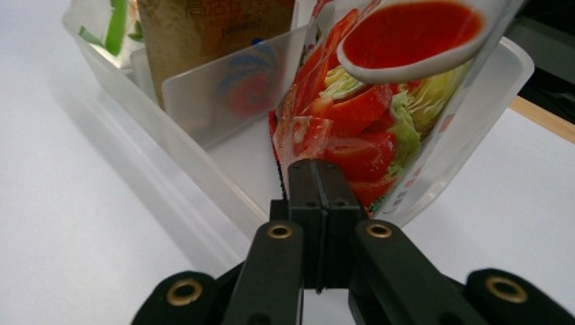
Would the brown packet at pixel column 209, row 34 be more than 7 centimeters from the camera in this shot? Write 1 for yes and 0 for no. 1
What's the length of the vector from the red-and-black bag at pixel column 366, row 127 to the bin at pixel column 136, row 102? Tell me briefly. Estimated: 12.4 centimeters.
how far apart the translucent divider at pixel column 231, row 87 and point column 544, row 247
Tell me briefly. 21.8 centimeters
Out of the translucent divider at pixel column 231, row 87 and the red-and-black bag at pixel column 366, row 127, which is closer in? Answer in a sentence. Pretty sure it's the red-and-black bag.
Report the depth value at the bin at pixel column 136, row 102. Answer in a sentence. Its depth is about 16.0 centimeters.
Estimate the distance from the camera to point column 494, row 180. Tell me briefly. 21.4 centimeters, roughly.
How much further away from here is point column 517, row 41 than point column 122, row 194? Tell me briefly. About 110.7 centimeters.
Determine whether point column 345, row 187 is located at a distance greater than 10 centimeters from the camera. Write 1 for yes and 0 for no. 0
